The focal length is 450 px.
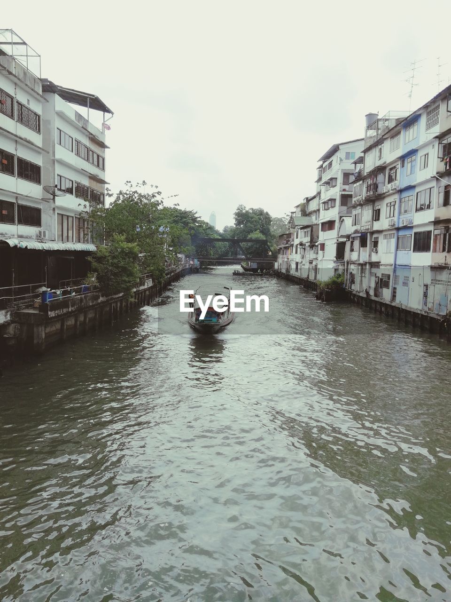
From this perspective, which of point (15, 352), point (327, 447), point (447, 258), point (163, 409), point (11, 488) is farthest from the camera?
point (447, 258)

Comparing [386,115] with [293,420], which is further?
[386,115]

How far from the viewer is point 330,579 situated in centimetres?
811

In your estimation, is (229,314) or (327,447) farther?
(229,314)

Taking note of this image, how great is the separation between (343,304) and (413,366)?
2726 cm

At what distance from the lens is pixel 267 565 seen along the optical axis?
8438 millimetres

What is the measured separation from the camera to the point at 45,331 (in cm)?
2284

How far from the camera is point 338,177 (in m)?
61.9

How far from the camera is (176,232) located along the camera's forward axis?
48.7m

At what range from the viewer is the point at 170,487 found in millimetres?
10922

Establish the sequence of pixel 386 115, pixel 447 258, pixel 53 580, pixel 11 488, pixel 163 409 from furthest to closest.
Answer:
pixel 386 115 > pixel 447 258 > pixel 163 409 > pixel 11 488 > pixel 53 580

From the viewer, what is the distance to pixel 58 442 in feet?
42.9

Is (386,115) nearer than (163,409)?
No

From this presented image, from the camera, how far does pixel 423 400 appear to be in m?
17.7

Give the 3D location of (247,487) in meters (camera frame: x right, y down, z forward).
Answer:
(0.55, 4.60, 10.98)

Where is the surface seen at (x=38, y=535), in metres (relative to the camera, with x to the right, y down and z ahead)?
(-3.78, 4.74, 8.99)

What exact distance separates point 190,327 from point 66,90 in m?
24.7

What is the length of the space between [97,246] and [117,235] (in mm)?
1881

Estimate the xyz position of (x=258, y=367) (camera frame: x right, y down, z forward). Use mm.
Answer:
(1673, 3358, 22484)

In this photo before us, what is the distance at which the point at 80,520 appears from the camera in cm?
951

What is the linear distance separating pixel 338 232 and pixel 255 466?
52.4 meters

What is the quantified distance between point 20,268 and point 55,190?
26.0 feet

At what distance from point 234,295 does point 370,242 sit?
18455 mm
